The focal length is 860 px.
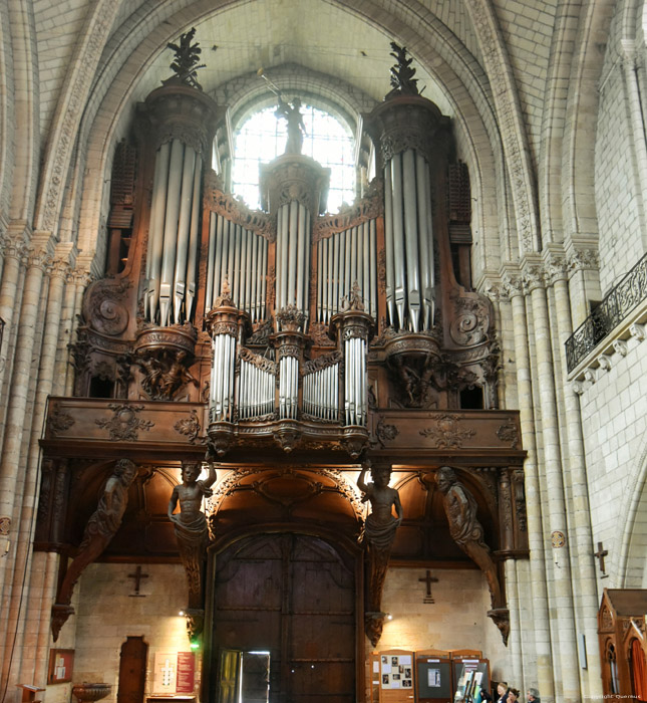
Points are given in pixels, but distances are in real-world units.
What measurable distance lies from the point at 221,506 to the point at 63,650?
382cm

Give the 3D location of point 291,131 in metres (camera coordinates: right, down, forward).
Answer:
(-0.70, -4.82, 18.83)

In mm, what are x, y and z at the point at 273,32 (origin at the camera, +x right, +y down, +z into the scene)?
(-1254, -7964, 21500)

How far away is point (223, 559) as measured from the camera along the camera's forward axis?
17.6m

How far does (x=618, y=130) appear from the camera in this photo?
14883 millimetres

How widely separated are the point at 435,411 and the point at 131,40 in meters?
10.2

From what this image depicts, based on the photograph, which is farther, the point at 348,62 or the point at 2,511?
the point at 348,62

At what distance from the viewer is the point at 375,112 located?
1938cm

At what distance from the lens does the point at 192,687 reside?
16.4 metres

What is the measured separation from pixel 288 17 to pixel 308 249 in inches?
277

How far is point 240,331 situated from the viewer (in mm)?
15016

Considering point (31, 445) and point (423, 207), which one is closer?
point (31, 445)

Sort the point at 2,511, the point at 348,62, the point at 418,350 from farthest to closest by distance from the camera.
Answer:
the point at 348,62 → the point at 418,350 → the point at 2,511

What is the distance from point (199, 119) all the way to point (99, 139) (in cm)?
231

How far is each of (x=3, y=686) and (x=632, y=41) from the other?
1454cm

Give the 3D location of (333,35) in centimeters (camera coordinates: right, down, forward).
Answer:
(25, -785, 2139)

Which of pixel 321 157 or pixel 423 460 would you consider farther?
pixel 321 157

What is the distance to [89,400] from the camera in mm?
15078

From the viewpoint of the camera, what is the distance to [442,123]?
1966 centimetres

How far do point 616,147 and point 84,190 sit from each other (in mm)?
10161

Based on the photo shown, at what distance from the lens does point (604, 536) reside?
1342 cm

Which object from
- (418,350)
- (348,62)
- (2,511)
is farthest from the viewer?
(348,62)

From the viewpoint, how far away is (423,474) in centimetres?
1583
